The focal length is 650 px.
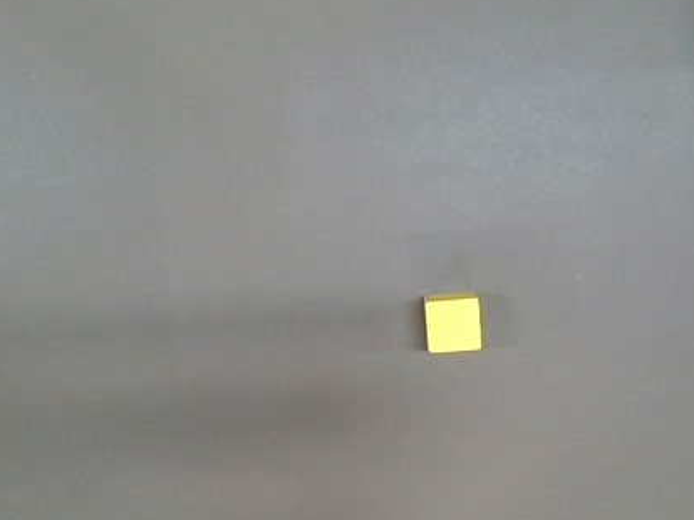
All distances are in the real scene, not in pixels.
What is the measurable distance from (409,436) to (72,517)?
0.377 meters

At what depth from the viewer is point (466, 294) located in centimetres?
61.8

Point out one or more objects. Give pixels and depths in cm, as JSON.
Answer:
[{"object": "block", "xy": [451, 322], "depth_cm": 59.4}]

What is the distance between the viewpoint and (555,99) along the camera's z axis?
611mm

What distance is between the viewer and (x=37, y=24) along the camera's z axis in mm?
658

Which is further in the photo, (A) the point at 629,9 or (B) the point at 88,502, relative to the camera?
(B) the point at 88,502

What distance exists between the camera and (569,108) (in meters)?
0.610

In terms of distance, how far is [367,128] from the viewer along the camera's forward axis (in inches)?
24.92

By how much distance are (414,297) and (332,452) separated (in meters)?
0.184

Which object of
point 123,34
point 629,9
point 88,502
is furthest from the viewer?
point 88,502

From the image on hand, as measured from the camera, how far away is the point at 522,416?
2.106 feet

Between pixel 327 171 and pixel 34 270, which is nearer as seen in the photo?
pixel 327 171

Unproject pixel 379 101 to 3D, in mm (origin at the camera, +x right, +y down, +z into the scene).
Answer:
(32, -149, 630)

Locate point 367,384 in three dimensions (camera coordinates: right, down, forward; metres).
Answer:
(0.022, 0.128, 0.656)

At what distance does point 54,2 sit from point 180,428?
1.413 feet

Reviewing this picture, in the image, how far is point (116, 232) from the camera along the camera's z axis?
66.9 centimetres

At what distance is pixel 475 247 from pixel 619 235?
14.1 centimetres

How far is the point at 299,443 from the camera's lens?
67.0 centimetres
